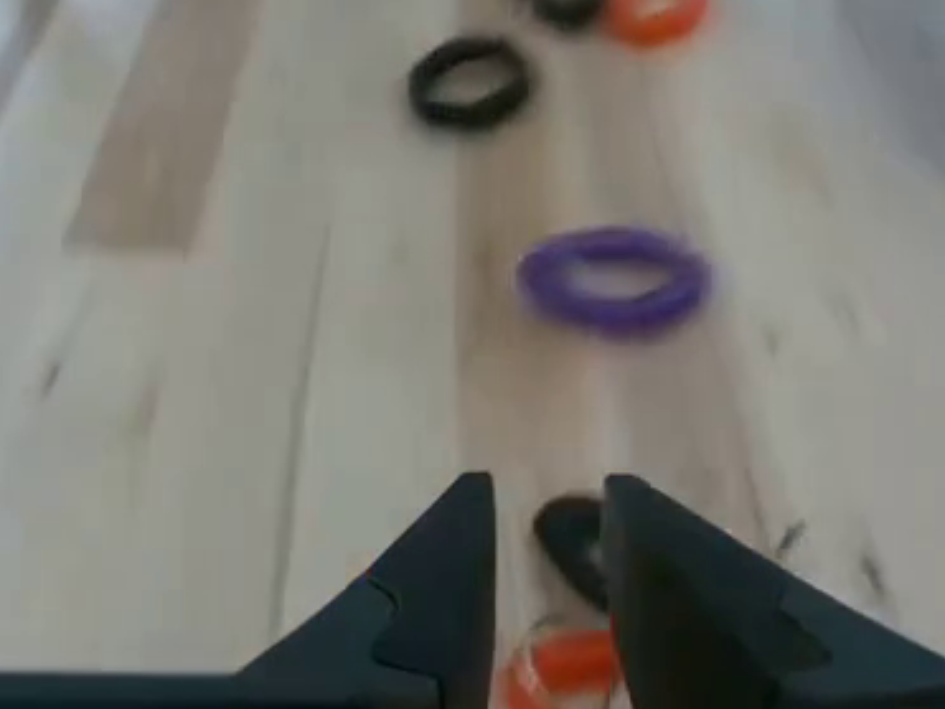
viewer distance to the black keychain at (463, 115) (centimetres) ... 30.4
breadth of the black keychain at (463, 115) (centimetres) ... 4.6
